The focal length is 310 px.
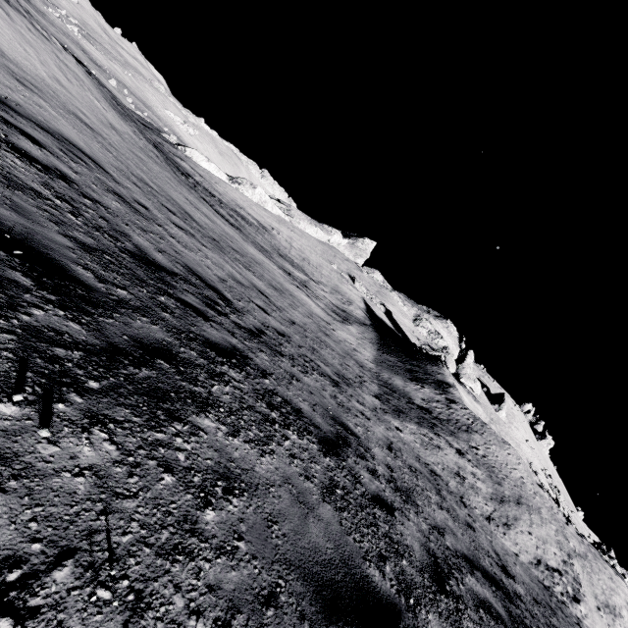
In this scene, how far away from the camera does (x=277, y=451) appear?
3.32 metres

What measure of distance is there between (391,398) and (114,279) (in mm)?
12291

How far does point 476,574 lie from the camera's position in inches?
226

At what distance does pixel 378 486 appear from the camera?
523 cm

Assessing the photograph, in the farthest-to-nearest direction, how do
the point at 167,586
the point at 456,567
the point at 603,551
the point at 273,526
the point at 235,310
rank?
the point at 603,551 > the point at 235,310 > the point at 456,567 > the point at 273,526 > the point at 167,586

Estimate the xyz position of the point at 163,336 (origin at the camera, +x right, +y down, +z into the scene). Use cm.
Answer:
(-162, 24, 339)

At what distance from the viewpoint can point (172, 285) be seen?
5145 mm

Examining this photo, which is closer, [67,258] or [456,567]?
[67,258]

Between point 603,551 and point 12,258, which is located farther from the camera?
point 603,551

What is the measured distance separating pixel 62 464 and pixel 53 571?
1.53 feet

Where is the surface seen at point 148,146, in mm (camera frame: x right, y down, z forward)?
(-7512, -7601, 14266)

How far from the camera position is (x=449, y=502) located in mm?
8820

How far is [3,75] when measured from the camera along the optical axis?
21.8 feet

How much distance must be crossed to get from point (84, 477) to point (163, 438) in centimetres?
63

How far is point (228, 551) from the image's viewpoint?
185cm

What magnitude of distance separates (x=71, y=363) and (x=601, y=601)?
19929mm

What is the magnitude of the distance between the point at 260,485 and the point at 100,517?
1.39 m

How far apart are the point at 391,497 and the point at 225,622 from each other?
4.47m

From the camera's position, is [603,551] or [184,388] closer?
[184,388]

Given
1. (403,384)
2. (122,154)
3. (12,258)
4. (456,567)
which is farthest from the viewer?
(403,384)

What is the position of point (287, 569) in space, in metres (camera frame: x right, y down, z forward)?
(-0.18, 1.73, 2.12)

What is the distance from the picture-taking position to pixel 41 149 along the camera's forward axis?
5.24 metres

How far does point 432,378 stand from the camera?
71.1 feet
